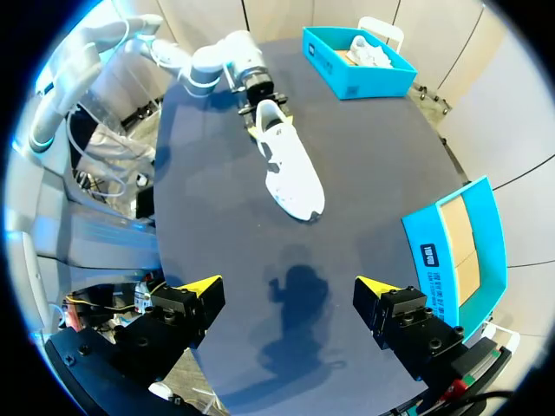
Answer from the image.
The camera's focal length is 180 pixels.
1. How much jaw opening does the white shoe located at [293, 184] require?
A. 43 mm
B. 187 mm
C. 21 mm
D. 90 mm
D
